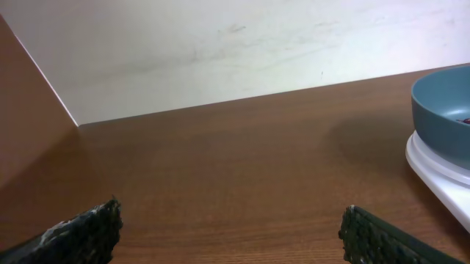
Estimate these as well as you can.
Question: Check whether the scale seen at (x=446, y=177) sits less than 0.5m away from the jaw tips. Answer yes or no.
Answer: yes

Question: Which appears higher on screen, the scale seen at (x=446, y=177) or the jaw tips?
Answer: the scale seen at (x=446, y=177)

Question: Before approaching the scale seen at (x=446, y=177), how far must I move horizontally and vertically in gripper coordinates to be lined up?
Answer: right 0.234m, then down 0.088m

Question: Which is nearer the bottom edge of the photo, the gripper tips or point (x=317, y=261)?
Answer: point (x=317, y=261)

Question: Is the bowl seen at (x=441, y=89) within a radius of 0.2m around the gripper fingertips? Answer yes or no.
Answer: no

